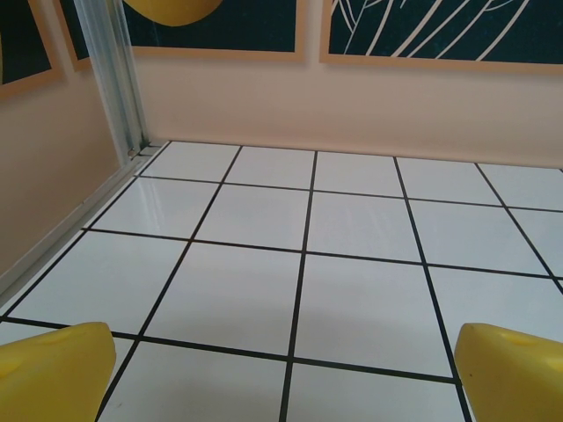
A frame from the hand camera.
[request] How much distance lies between the surface at (425, 297) and the aluminium post at (111, 78), point to point?
(a) 12 centimeters
(b) 23 centimeters
(c) 85 centimeters
(d) 44 centimeters
[reply] (d)
[request] What's the as-the-crow-flies distance from the surface at (133, 213) to the surface at (526, 126)?
(a) 47 centimeters
(b) 8 centimeters
(c) 15 centimeters
(d) 26 centimeters
[reply] (a)
[request] I'd like the distance from the camera to the aluminium post at (111, 78).
(a) 81 centimeters
(b) 45 centimeters
(c) 24 centimeters
(d) 148 centimeters
[reply] (b)
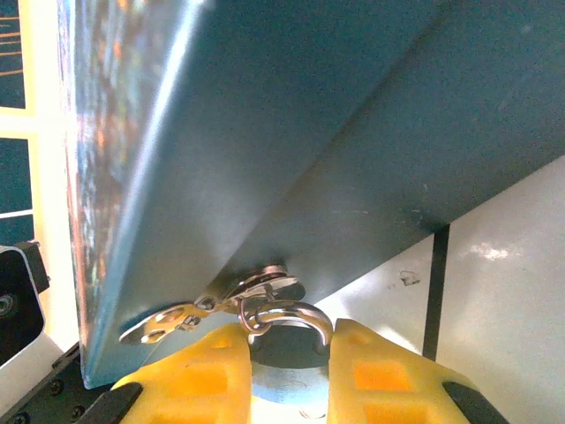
[request] How much distance lies between the painted box at (353, 132) and the metal hasp at (173, 323), point to point?
(a) 4 centimeters
(b) 3 centimeters
(c) 6 centimeters
[reply] (c)
[request] What's the as-the-crow-flies distance from the surface at (474, 184) to the surface at (521, 59)?
(a) 2 centimeters
(b) 3 centimeters
(c) 6 centimeters
(d) 1 centimeter
[reply] (b)
[request] I'd like the distance from the camera to the metal hasp at (173, 323).
(a) 8 centimeters
(b) 12 centimeters
[reply] (a)
